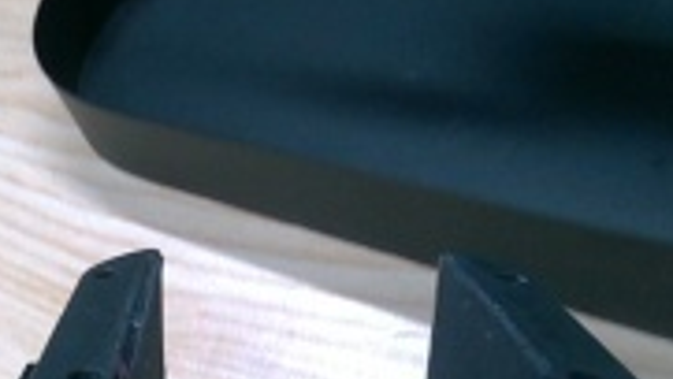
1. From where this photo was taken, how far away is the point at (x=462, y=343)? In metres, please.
approximately 0.098 m
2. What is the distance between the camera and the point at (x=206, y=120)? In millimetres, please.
approximately 247 mm
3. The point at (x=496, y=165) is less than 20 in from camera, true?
yes
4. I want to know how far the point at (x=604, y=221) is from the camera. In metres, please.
approximately 0.186 m
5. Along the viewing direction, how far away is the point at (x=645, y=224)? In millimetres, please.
approximately 183 mm
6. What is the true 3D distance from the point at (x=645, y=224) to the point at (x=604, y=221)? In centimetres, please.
approximately 0.8 cm
